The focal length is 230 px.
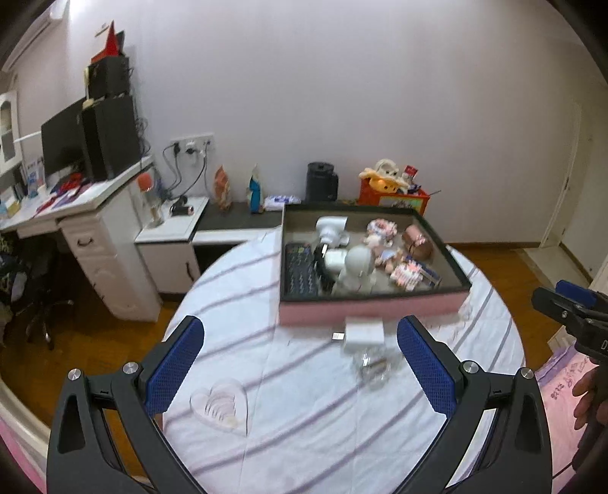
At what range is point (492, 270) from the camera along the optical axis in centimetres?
143.3

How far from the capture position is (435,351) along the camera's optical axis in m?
0.07

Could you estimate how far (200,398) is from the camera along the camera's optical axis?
7.94 inches

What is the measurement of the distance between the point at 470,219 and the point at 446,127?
2.571 feet

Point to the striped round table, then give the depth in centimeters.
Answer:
(304, 418), 19.6 centimeters

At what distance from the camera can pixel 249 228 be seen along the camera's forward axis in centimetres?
103.2

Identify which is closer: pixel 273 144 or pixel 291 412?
pixel 291 412

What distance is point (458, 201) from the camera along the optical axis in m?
1.35

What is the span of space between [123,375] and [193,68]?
4.102ft

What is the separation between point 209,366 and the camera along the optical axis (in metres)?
0.24

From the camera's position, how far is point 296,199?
1.23 m

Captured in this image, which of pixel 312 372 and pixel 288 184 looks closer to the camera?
pixel 312 372

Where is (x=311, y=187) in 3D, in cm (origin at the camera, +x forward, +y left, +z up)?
(111.0, -6.2, 30.2)

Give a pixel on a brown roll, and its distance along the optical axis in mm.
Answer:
[418, 241], 381 mm

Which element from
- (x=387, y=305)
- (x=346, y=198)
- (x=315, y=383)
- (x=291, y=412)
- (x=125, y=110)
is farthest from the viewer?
(x=346, y=198)

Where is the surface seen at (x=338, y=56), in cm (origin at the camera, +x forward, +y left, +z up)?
(82.1, -18.8, 92.1)

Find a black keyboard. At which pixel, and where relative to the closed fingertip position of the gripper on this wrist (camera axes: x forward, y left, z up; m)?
(300, 270), offset (0.221, -0.003, 0.004)

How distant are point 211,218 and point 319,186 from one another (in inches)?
21.68

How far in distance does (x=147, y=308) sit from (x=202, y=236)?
49.6 cm

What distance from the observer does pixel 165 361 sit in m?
0.07

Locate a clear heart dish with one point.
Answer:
[220, 405]
